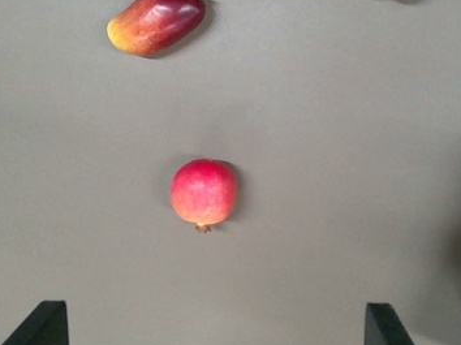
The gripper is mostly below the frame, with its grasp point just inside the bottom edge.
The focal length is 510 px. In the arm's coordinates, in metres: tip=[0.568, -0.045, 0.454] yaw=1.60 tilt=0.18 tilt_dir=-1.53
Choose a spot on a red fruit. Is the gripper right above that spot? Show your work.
Red fruit: pixel (205, 185)
Where the gripper would land: (305, 154)
Gap right in the picture: about -0.111 m
Gap up in the picture: about -0.027 m
Picture right, in the arm's axes = (cos(yaw), sin(yaw)) = (cos(1.60), sin(1.60)) = (-0.029, 1.000)
Picture up, in the arm's axes = (-sin(yaw), cos(yaw)) = (-1.000, -0.029)
Move = gap right * picture right + gap up * picture up = -0.111 * (-0.029, 1.000) + (-0.027) * (-1.000, -0.029) = (0.030, -0.110) m
Goal = tip + move = (0.568, -0.045) + (0.030, -0.110) = (0.598, -0.155) m
Distance to move = sqrt(0.030^2 + (-0.110)^2) = 0.114 m
Lined up (within 0.02 m)? 0.114 >= 0.02, so no
